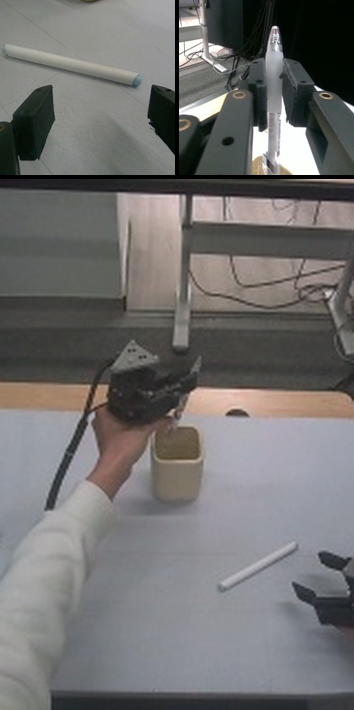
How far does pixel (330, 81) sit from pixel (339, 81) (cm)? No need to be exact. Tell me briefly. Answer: It's about 6 cm.
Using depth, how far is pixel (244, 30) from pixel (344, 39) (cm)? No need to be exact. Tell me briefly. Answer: About 103 cm, straight-line.
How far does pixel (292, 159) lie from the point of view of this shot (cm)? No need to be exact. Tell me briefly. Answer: Its depth is about 29 cm.
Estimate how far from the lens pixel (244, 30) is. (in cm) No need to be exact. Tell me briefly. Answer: Roughly 169 cm.
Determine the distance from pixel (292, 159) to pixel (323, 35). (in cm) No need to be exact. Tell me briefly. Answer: 100 cm
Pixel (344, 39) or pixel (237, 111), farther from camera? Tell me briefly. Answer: Pixel (344, 39), it's more distant.
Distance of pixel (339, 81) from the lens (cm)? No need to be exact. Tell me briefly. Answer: The camera is 112 cm from pixel (339, 81).
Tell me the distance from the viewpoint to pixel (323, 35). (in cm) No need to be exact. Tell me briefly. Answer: The depth is 110 cm.
